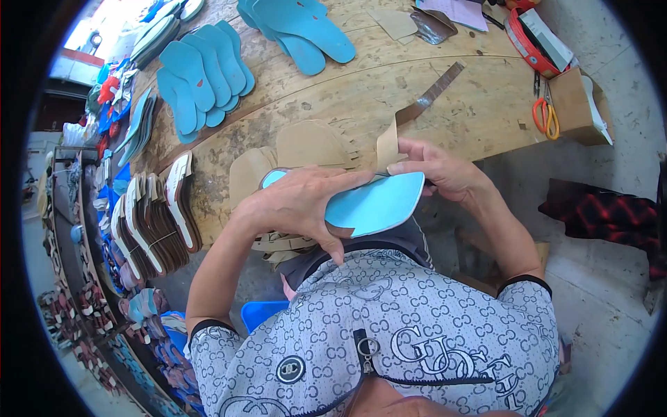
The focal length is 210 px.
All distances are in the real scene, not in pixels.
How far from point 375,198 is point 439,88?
30.1 cm

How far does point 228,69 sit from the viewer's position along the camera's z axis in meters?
0.34

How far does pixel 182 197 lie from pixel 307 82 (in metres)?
0.37

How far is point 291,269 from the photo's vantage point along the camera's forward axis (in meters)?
0.50

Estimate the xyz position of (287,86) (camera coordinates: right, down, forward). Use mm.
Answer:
(-123, -248, 372)

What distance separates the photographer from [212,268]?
216 millimetres

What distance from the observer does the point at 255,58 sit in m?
0.37

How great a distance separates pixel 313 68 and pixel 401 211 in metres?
0.34

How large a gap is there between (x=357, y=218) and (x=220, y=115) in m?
0.38

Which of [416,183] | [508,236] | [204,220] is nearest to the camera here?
[416,183]

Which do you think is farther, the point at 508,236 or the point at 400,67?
the point at 400,67

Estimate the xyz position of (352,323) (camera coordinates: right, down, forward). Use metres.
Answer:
(0.004, 0.122, 0.204)

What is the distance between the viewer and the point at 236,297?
50.25 inches

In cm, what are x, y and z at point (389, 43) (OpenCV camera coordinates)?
(8.7, -35.2, 35.0)

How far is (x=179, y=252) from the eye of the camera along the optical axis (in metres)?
0.40

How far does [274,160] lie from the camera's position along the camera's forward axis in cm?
37.5

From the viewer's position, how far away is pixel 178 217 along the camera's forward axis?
0.38 meters

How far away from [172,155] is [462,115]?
69.1cm

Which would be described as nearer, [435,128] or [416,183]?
[416,183]

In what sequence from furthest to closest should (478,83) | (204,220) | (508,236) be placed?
(204,220)
(478,83)
(508,236)

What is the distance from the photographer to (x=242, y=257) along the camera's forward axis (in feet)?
0.76

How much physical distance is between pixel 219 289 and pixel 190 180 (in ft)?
1.07

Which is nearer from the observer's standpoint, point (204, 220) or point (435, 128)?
point (435, 128)
